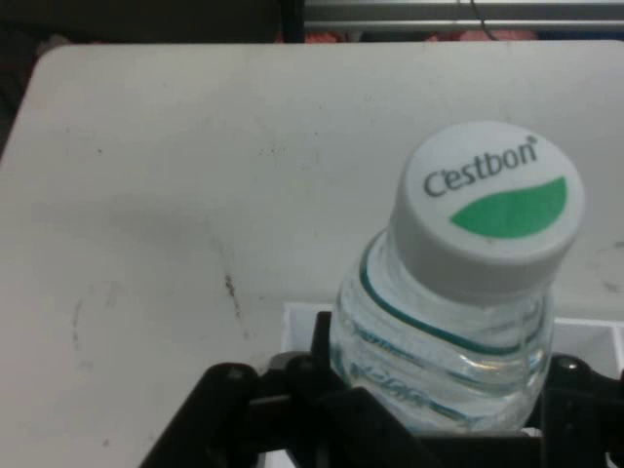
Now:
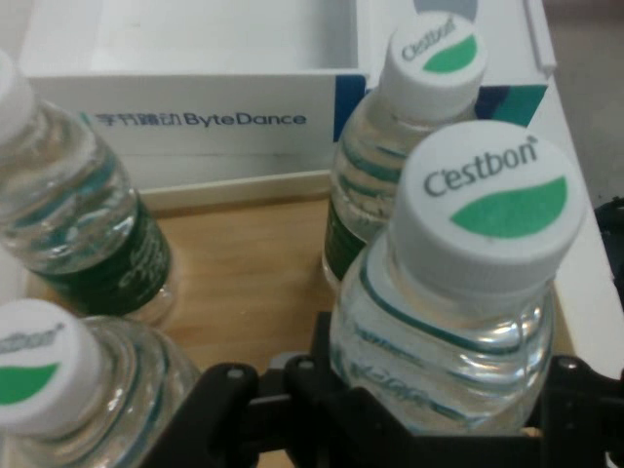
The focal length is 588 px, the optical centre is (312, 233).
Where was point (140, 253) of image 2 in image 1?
out of view
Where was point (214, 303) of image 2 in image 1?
out of view
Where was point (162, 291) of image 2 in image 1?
out of view
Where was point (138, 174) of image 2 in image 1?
out of view
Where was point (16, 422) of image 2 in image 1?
out of view
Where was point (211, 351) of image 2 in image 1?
out of view
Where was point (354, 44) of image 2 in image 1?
out of view
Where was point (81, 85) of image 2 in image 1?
out of view
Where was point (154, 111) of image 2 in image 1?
out of view
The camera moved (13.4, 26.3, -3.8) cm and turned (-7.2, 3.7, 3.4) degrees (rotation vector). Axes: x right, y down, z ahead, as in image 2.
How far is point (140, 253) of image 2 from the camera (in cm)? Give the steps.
Same point in image 1: out of view, so can't triangulate
Depth by eye ~ 28.6 cm
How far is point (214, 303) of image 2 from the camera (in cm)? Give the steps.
Same point in image 1: out of view, so can't triangulate
Depth by eye ~ 34.9 cm
